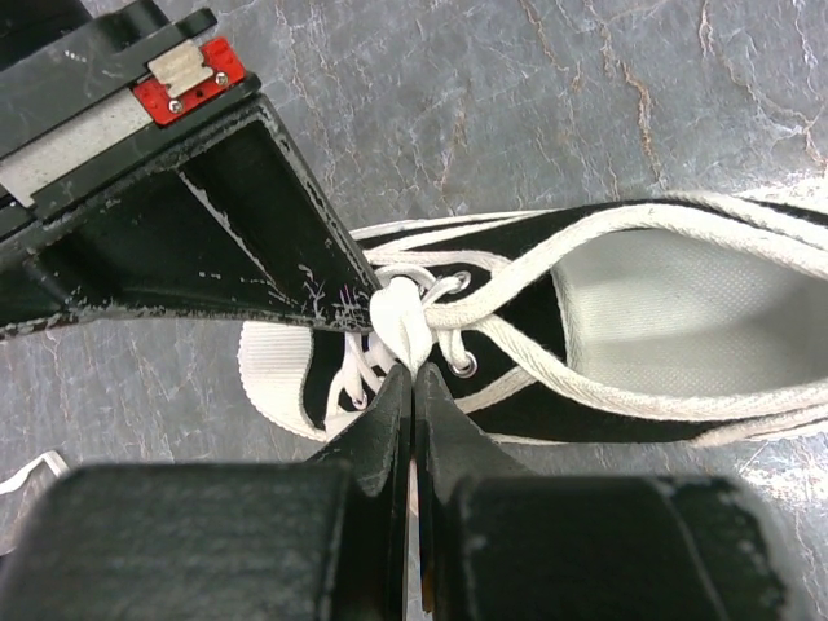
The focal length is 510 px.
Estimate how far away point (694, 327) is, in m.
0.16
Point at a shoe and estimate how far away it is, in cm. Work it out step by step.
Location: (639, 320)
Opposite edges: (533, 212), (533, 441)
Apparent size = 441 - 212 = 229 px
True size ≈ 7.1 cm
Distance = focal length * true size / apparent size = 510 * 7.1 / 229 = 15.8 cm
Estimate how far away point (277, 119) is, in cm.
11.1
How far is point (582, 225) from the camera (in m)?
0.14
